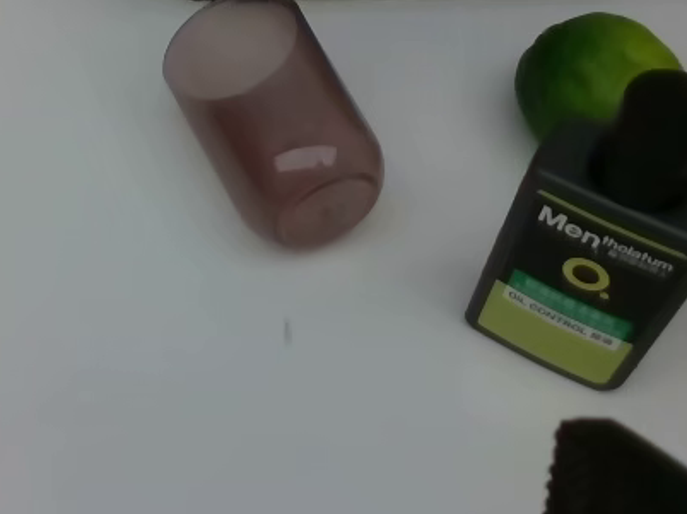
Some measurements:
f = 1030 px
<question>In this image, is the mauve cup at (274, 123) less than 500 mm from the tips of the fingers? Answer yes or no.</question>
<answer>yes</answer>
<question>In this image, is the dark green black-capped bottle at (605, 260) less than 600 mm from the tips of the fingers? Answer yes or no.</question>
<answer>yes</answer>
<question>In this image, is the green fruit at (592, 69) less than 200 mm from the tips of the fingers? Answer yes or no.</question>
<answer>no</answer>
